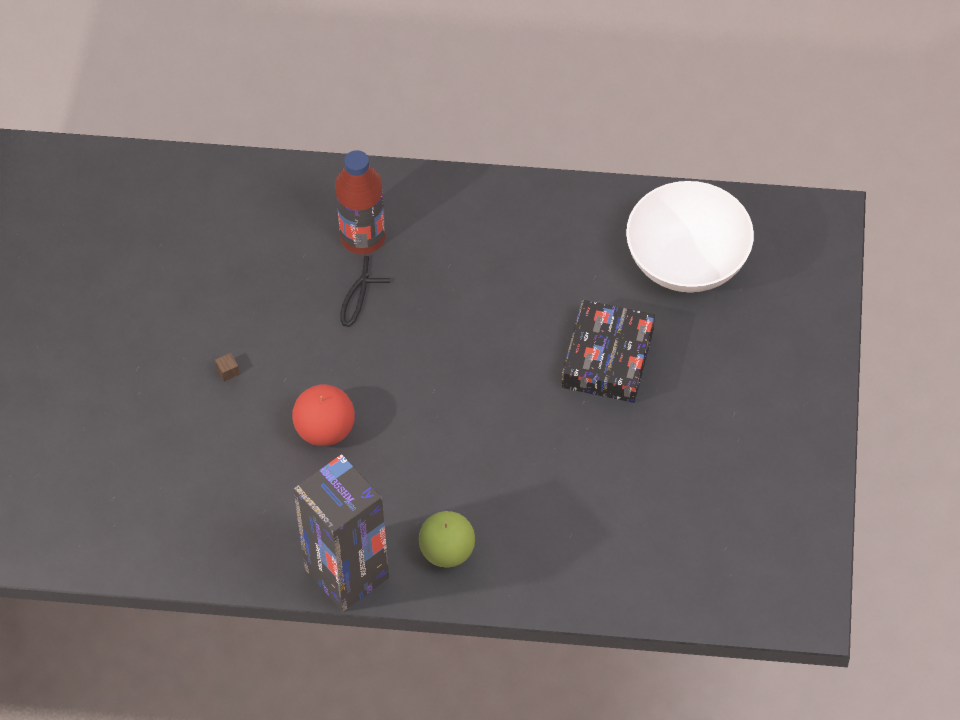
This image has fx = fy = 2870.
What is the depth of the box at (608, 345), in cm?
376.3
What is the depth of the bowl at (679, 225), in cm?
372.9
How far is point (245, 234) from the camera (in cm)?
370.6
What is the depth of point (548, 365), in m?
3.597
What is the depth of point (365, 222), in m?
3.627
